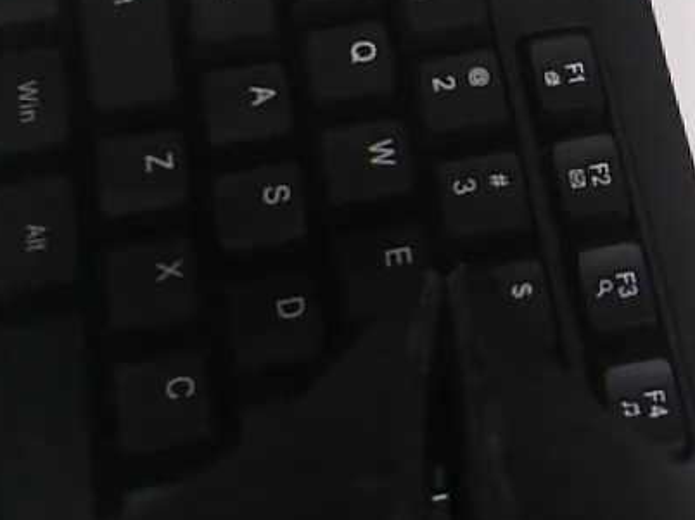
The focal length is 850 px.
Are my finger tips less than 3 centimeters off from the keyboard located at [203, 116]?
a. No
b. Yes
a
